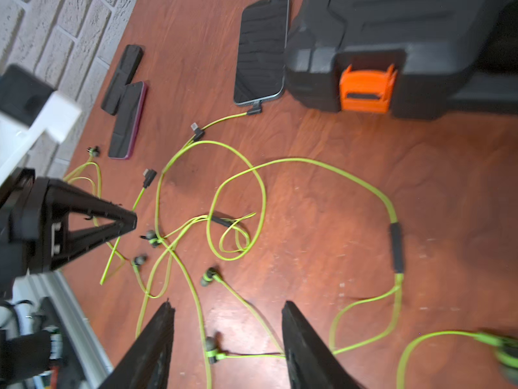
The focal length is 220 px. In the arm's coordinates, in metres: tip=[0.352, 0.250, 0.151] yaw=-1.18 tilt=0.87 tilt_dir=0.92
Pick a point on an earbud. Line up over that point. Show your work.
Earbud: pixel (209, 276)
Where the gripper would land: (230, 315)
Offset right in the image ≈ -0.101 m
Offset up in the image ≈ -0.001 m
Image right, in the arm's axes = (cos(yaw), sin(yaw)) = (cos(-1.18), sin(-1.18)) = (0.381, -0.925)
Image up, in the arm's axes = (-sin(yaw), cos(yaw)) = (0.925, 0.381)
Move = offset right × image right + offset up × image up = -0.101 × (0.381, -0.925) + (-0.001) × (0.925, 0.381) = (-0.039, 0.093) m
Target = tip + move = (0.352, 0.250) + (-0.039, 0.093) = (0.313, 0.343) m
Distance to move = √((-0.039)² + 0.093²) = 0.101 m
Lined up before moving (within 0.02 m)? 0.101 ≥ 0.02, so no
